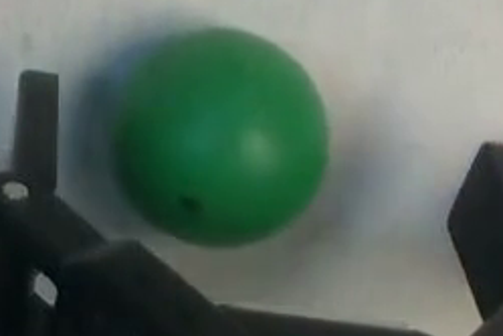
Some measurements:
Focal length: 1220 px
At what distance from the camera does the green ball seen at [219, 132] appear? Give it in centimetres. around 22.8 centimetres
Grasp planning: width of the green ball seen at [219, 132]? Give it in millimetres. around 42 millimetres
